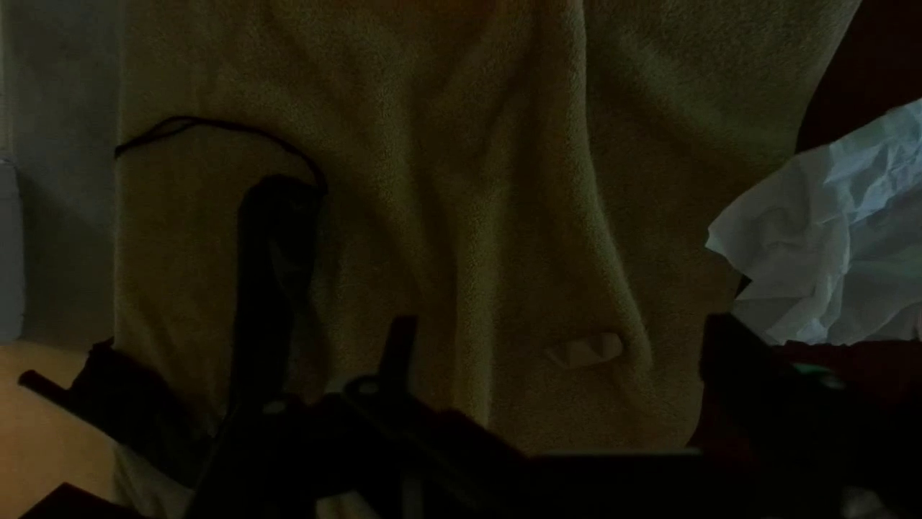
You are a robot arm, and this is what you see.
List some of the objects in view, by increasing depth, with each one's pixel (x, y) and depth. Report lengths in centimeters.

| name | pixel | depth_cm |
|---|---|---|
| white crumpled paper | [829, 244] | 40.2 |
| yellow towel | [541, 184] | 43.4 |

